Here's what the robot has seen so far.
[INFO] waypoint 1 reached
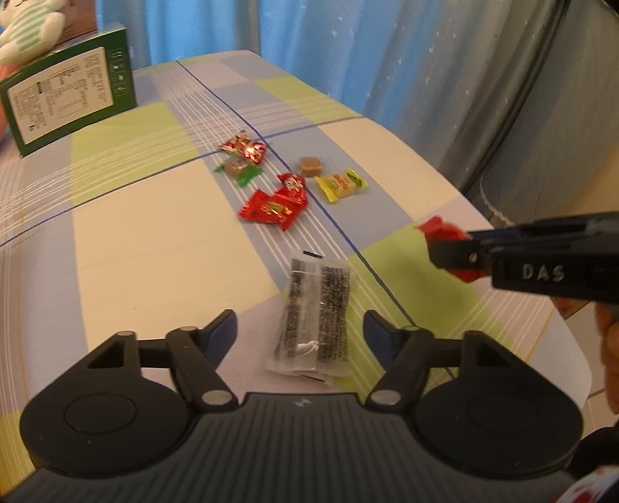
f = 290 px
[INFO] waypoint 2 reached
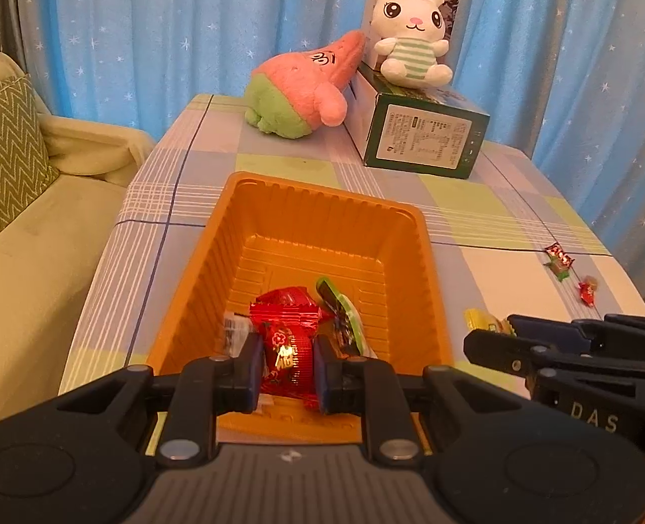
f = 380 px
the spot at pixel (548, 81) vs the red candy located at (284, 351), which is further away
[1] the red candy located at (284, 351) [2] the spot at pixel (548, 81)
[2]
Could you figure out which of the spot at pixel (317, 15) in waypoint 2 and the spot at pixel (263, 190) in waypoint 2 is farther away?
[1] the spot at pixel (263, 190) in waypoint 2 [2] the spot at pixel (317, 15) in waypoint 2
[2]
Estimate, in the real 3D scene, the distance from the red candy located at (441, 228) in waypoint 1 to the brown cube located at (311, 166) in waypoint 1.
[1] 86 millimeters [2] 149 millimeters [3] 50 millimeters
[2]
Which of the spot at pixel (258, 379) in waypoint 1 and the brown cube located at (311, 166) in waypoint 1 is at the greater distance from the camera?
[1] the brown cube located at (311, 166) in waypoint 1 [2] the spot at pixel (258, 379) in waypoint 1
[1]
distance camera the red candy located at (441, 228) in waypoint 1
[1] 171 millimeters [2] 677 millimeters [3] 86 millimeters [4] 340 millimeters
[1]
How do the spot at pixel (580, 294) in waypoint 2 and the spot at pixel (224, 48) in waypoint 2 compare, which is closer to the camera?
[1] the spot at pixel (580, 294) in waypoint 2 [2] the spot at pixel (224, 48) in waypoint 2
[1]
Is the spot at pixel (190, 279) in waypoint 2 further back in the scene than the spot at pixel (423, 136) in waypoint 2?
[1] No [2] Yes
[1]
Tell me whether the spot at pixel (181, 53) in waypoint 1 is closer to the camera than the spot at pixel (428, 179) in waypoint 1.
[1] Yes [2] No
[2]
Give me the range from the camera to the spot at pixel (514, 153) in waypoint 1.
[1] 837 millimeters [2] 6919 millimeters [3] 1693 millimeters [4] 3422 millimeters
[1]
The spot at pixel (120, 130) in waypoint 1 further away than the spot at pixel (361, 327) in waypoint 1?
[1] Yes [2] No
[1]
